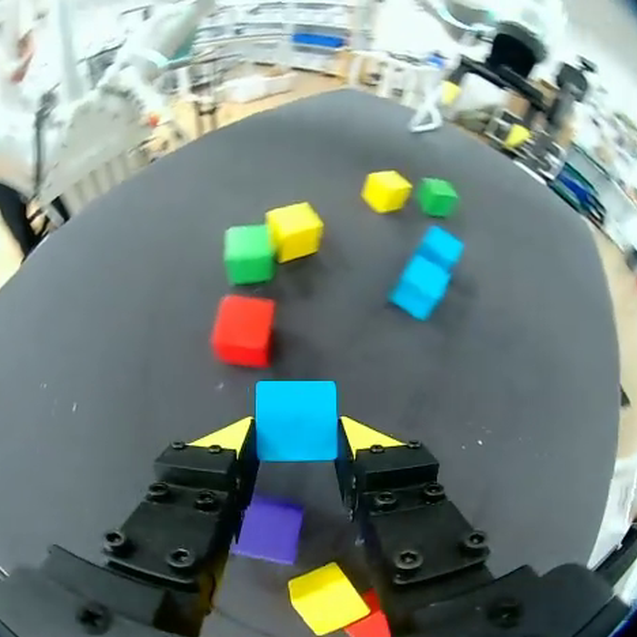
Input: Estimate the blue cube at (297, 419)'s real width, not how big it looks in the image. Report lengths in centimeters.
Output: 3.0 centimeters.
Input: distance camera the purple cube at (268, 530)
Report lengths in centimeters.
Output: 10.3 centimeters.
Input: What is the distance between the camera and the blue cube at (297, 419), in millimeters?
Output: 98 millimeters.
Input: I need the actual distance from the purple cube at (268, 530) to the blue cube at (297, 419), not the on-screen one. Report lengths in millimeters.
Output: 61 millimeters.
